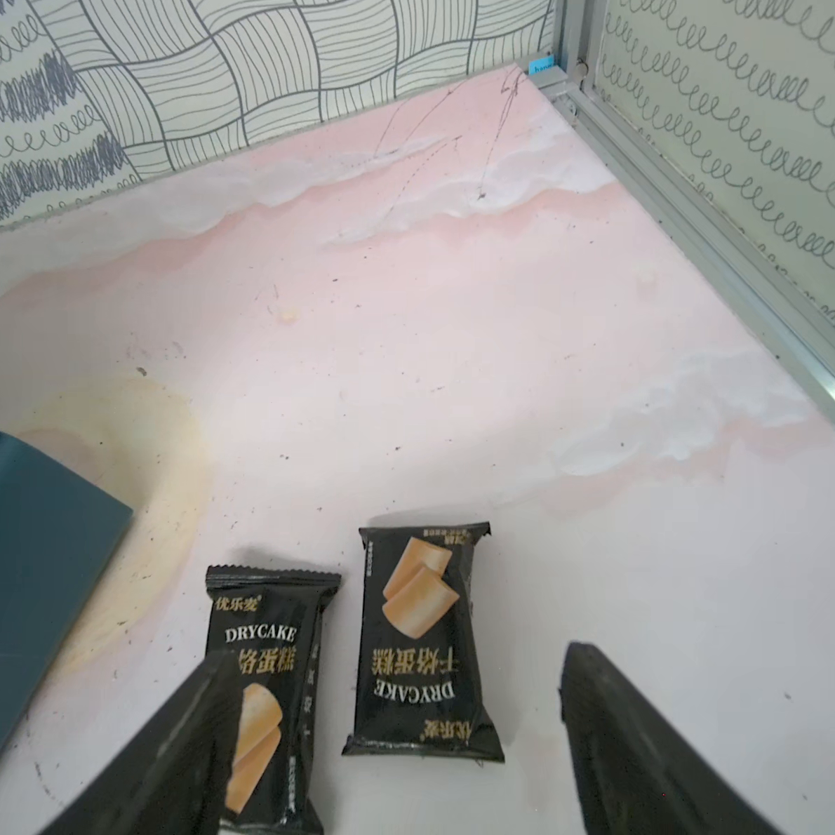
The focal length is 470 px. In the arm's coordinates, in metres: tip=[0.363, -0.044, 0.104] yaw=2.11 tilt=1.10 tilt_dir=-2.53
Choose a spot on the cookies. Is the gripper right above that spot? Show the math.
Cookies: pixel (418, 643)
Where the gripper would land: (432, 714)
Offset right in the picture ≈ -0.004 m
Offset up in the picture ≈ 0.020 m
Picture right, in the arm's axes = (cos(yaw), sin(yaw)) = (cos(2.11), sin(2.11)) = (-0.513, 0.858)
Picture up, in the arm's axes = (-sin(yaw), cos(yaw)) = (-0.858, -0.513)
Move = offset right × picture right + offset up × picture up = -0.004 × (-0.513, 0.858) + 0.020 × (-0.858, -0.513) = (-0.015, -0.014) m
Target = tip + move = (0.363, -0.044) + (-0.015, -0.014) = (0.348, -0.058) m
Length of the move = √((-0.015)² + (-0.014)²) = 0.021 m
Lined up (within 0.02 m)? 0.021 ≥ 0.02, so no
